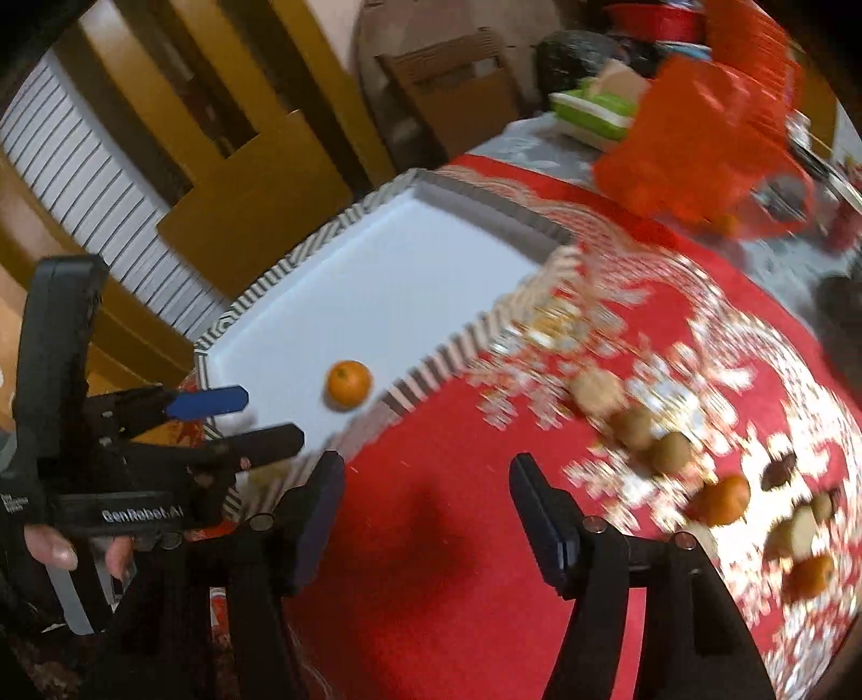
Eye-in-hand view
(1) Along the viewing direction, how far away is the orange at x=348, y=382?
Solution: About 21.6 centimetres.
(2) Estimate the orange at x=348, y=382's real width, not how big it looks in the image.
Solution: About 3.0 centimetres.
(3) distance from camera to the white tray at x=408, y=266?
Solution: About 29.6 centimetres.
